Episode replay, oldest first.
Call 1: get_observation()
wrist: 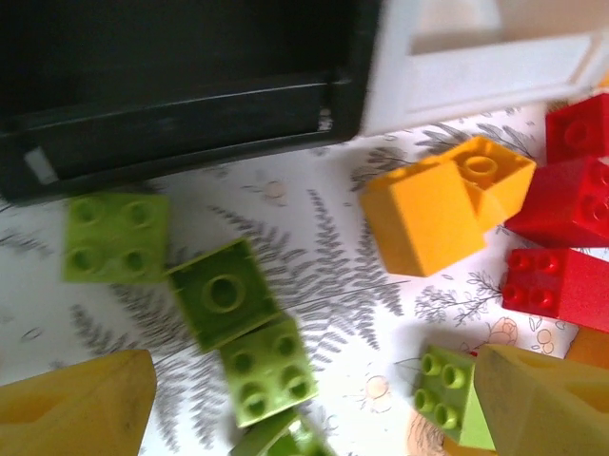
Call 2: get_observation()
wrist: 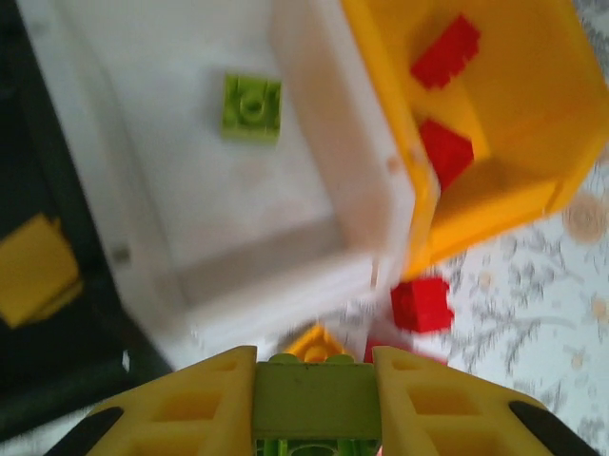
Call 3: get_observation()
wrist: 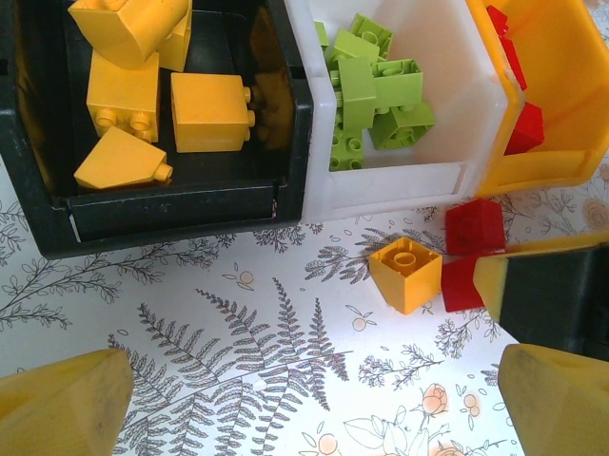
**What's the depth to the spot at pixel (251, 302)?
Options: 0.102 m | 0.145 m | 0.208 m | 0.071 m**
0.208 m

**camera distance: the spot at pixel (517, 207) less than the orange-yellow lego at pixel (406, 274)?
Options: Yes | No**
No

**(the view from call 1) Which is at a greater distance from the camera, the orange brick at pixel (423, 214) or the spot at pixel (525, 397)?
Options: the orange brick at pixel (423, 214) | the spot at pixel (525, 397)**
the orange brick at pixel (423, 214)

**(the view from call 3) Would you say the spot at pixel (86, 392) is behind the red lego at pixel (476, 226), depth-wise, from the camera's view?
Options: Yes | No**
No

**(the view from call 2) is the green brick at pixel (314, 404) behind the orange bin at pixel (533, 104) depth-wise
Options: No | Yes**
No

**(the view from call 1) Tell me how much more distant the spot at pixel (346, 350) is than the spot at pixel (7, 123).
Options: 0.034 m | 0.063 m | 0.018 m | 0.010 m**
0.063 m

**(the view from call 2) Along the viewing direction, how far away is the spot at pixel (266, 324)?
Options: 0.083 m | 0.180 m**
0.180 m

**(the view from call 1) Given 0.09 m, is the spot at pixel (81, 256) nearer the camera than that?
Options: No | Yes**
No

